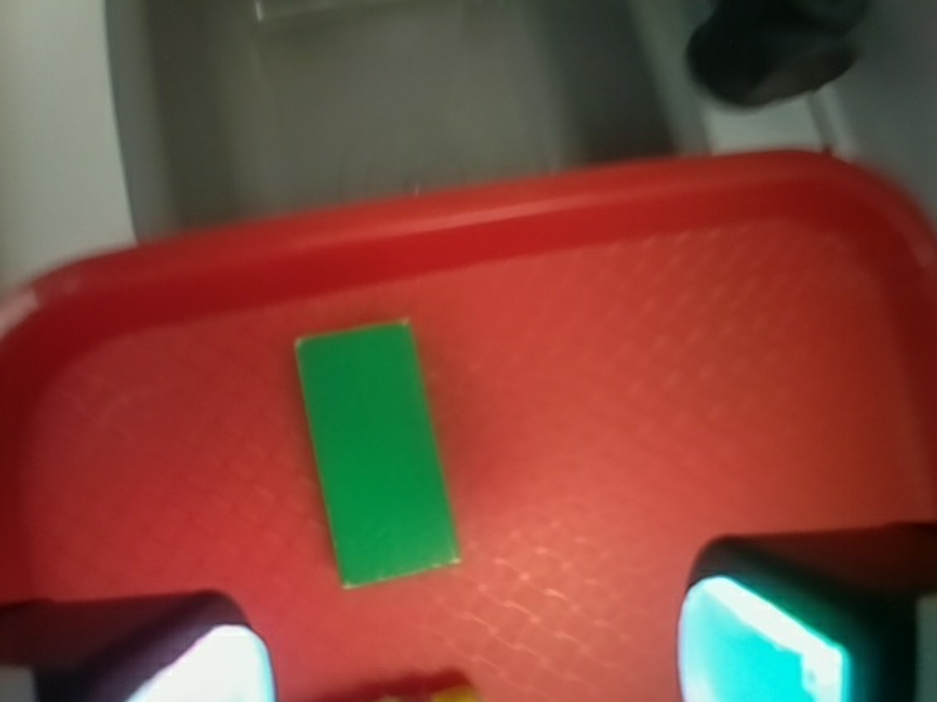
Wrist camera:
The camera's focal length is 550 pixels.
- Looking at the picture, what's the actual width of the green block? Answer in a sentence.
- The physical width of the green block comes out to 0.029 metres.
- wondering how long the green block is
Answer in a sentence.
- Taking its longest dimension, the green block measures about 0.061 metres.
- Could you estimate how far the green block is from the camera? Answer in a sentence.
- Along the camera's viewing axis, the green block is 0.133 metres out.
